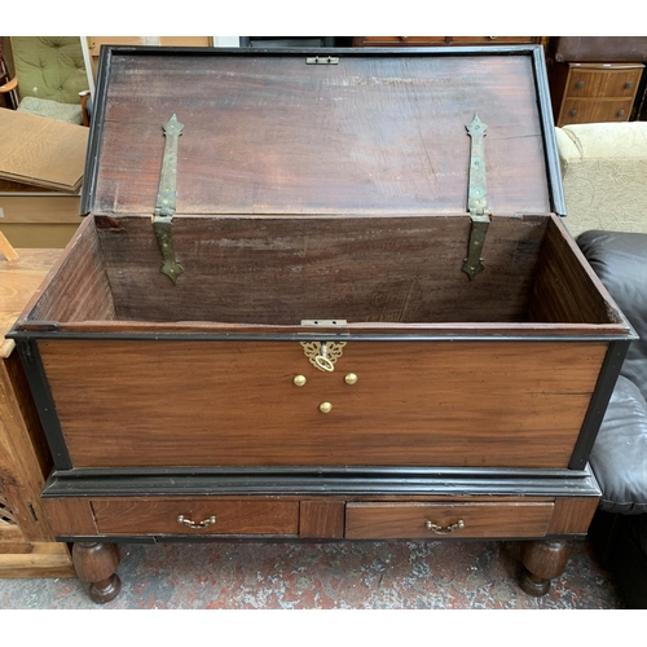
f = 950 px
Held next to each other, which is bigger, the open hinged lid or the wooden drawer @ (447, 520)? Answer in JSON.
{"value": "open hinged lid"}
